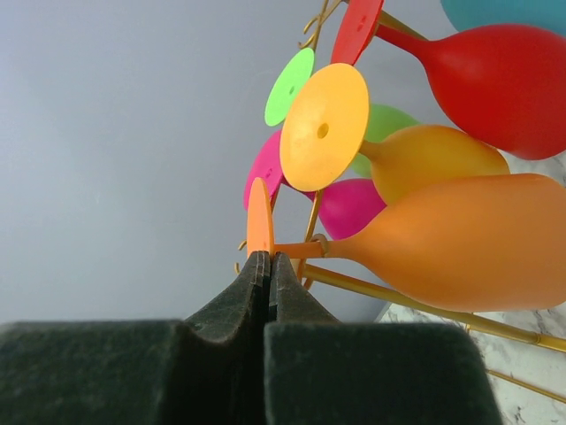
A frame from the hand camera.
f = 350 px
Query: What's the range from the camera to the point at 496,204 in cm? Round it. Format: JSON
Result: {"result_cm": 15}
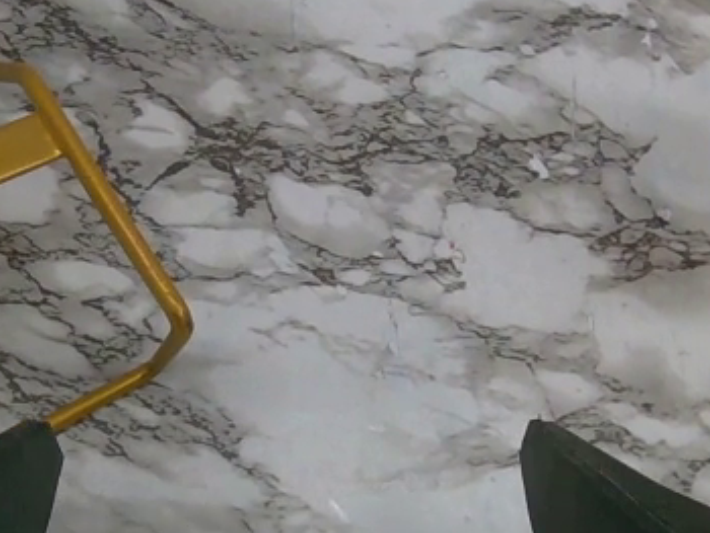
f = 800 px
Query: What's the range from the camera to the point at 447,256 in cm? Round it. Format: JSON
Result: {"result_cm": 26}
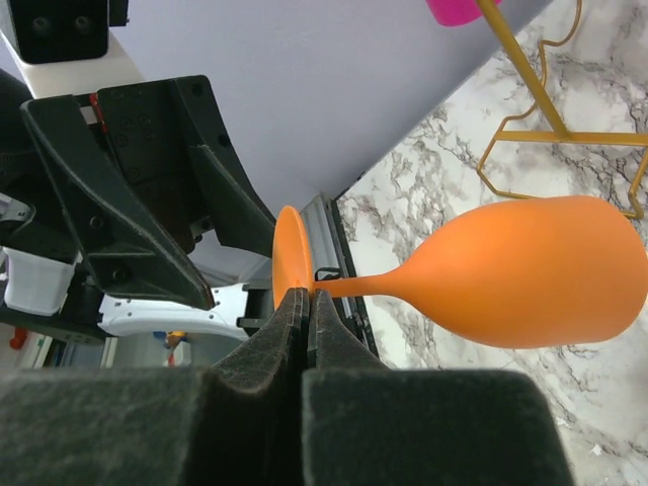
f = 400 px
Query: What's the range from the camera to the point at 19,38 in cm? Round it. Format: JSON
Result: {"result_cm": 18}
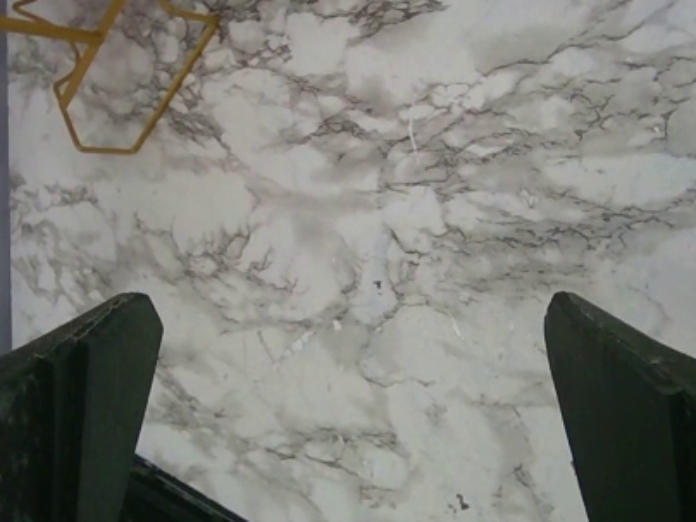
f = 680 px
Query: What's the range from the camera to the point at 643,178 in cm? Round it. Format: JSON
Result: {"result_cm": 31}
